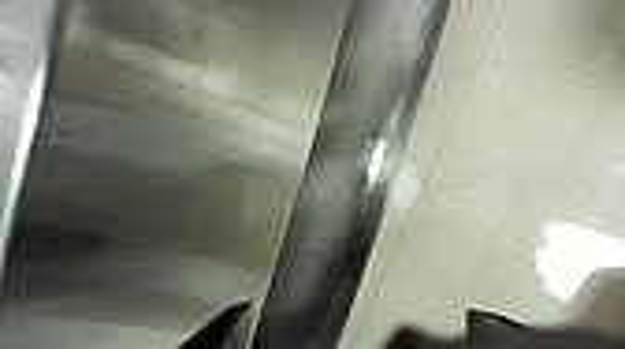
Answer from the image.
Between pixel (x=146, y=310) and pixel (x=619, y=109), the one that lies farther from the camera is pixel (x=619, y=109).
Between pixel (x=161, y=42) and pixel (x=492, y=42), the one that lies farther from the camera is pixel (x=492, y=42).
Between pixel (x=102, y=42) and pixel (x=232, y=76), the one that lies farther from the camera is pixel (x=232, y=76).
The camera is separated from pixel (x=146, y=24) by 15.6 cm.
